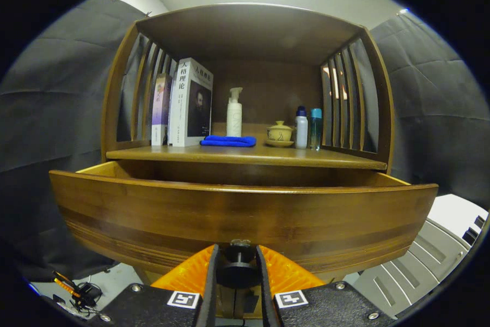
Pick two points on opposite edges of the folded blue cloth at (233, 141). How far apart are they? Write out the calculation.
True size ≈ 14.4 cm
Opposite edges: (202, 140), (256, 142)
Size in the image = √((256 - 202)² + (142 - 140)²) = 54 px
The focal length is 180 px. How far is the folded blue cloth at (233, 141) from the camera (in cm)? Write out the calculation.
Depth = focal length × true size / size in the image = 180 × 14.4 / 54 = 48.0 cm
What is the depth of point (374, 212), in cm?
13.4
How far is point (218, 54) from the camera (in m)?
0.502
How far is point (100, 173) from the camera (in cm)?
24.8
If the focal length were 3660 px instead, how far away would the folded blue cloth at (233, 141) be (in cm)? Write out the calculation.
Depth = focal length × true size / size in the image = 3660 × 14.4 / 54 = 976.0 cm
